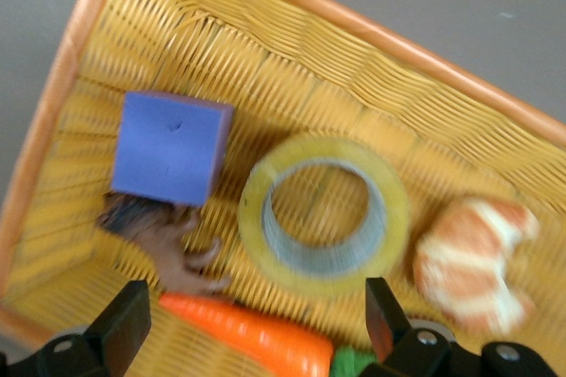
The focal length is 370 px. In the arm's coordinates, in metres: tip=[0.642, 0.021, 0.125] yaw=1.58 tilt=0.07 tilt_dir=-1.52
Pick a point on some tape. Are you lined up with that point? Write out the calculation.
Tape: pixel (259, 205)
Spot straight below the gripper: (278, 207)
Gap right in the picture ≈ -0.009 m
Gap up in the picture ≈ 0.014 m
Picture right, in the arm's axes = (cos(yaw), sin(yaw)) = (cos(1.58), sin(1.58)) = (-0.009, 1.000)
Picture up, in the arm's axes = (-sin(yaw), cos(yaw)) = (-1.000, -0.009)
Move = gap right × picture right + gap up × picture up = -0.009 × (-0.009, 1.000) + 0.014 × (-1.000, -0.009) = (-0.014, -0.009) m
Goal = tip + move = (0.642, 0.021) + (-0.014, -0.009) = (0.628, 0.012) m
Distance to move = √((-0.014)² + (-0.009)²) = 0.017 m
Lined up (within 0.02 m)? 0.017 < 0.02, so yes
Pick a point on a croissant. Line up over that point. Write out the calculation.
Croissant: pixel (470, 262)
Spot straight below the gripper: (278, 207)
Gap right in the picture ≈ 0.131 m
Gap up in the picture ≈ -0.026 m
Picture right, in the arm's axes = (cos(yaw), sin(yaw)) = (cos(1.58), sin(1.58)) = (-0.009, 1.000)
Picture up, in the arm's axes = (-sin(yaw), cos(yaw)) = (-1.000, -0.009)
Move = gap right × picture right + gap up × picture up = 0.131 × (-0.009, 1.000) + (-0.026) × (-1.000, -0.009) = (0.025, 0.131) m
Goal = tip + move = (0.642, 0.021) + (0.025, 0.131) = (0.667, 0.152) m
Distance to move = √(0.025² + 0.131²) = 0.133 m
Lined up before the move (within 0.02 m)? 0.133 ≥ 0.02, so no
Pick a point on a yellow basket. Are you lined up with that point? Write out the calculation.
Yellow basket: pixel (81, 64)
Spot straight below the gripper: (278, 207)
Gap right in the picture ≈ -0.113 m
Gap up in the picture ≈ 0.104 m
Picture right, in the arm's axes = (cos(yaw), sin(yaw)) = (cos(1.58), sin(1.58)) = (-0.009, 1.000)
Picture up, in the arm's axes = (-sin(yaw), cos(yaw)) = (-1.000, -0.009)
Move = gap right × picture right + gap up × picture up = -0.113 × (-0.009, 1.000) + 0.104 × (-1.000, -0.009) = (-0.103, -0.114) m
Goal = tip + move = (0.642, 0.021) + (-0.103, -0.114) = (0.539, -0.093) m
Distance to move = √((-0.103)² + (-0.114)²) = 0.154 m
Lined up (within 0.02 m)? 0.154 ≥ 0.02, so no
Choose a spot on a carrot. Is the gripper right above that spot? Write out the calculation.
Carrot: pixel (253, 334)
Spot straight below the gripper: (278, 207)
Gap right in the picture ≈ -0.019 m
Gap up in the picture ≈ -0.094 m
Picture right, in the arm's axes = (cos(yaw), sin(yaw)) = (cos(1.58), sin(1.58)) = (-0.009, 1.000)
Picture up, in the arm's axes = (-sin(yaw), cos(yaw)) = (-1.000, -0.009)
Move = gap right × picture right + gap up × picture up = -0.019 × (-0.009, 1.000) + (-0.094) × (-1.000, -0.009) = (0.094, -0.018) m
Goal = tip + move = (0.642, 0.021) + (0.094, -0.018) = (0.736, 0.003) m
Distance to move = √(0.094² + (-0.018)²) = 0.096 m
Lined up (within 0.02 m)? 0.096 ≥ 0.02, so no
